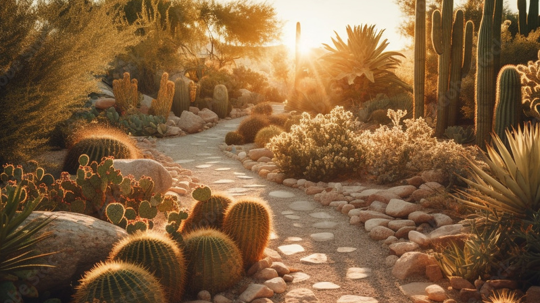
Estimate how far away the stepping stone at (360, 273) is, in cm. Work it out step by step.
Opposite edges: (346, 273), (370, 273)
Physical span ≈ 25.4 cm
Span in pixels = 370 - 346 = 24 px
Focal length ≈ 430 px
Depth = focal length · physical span / span in pixels = 430 · 25.4 / 24 = 455.1 cm
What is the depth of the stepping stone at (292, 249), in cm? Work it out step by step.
Opposite edges: (279, 251), (303, 248)
Physical span ≈ 29.2 cm
Span in pixels = √((303 - 279)² + (251 - 248)²) = 24 px
Depth = focal length · physical span / span in pixels = 430 · 29.2 / 24 = 523.2 cm
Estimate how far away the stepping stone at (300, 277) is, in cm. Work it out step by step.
Opposite edges: (288, 274), (310, 277)
Physical span ≈ 22.7 cm
Span in pixels = √((310 - 288)² + (277 - 274)²) = 22 px
Depth = focal length · physical span / span in pixels = 430 · 22.7 / 22 = 443.7 cm
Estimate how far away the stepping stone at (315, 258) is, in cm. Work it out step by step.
Opposite edges: (300, 259), (327, 259)
Physical span ≈ 31.1 cm
Span in pixels = 327 - 300 = 27 px
Depth = focal length · physical span / span in pixels = 430 · 31.1 / 27 = 495.3 cm
